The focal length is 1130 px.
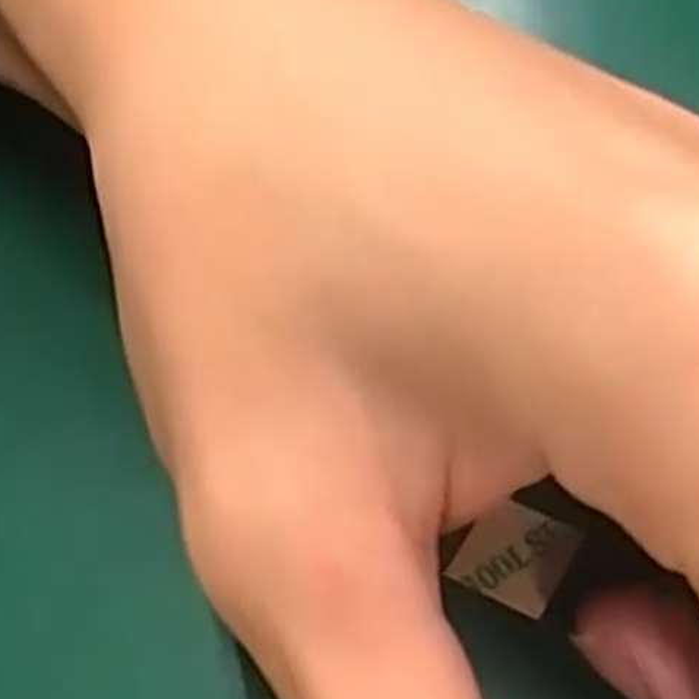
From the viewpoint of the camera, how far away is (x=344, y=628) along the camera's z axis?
11.3 cm

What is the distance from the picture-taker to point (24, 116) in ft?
0.670

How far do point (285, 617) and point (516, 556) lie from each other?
5.5 cm

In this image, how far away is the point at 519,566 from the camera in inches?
6.25

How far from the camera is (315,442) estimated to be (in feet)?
0.379

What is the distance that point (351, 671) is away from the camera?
0.112m

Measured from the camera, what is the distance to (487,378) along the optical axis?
0.340ft

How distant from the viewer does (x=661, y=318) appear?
9.0 centimetres

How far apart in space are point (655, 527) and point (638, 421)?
10mm

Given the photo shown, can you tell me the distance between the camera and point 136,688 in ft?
0.514

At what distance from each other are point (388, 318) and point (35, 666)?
87mm

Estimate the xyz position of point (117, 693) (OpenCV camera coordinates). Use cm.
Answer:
(-3.2, 4.8, 15.7)

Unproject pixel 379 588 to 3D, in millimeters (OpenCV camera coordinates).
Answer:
(3, 24, 113)

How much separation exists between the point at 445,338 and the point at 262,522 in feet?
0.089

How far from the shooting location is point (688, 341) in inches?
3.50

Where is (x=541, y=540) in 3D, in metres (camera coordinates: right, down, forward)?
(0.028, 0.028, 0.160)

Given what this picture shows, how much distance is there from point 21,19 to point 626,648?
109 mm
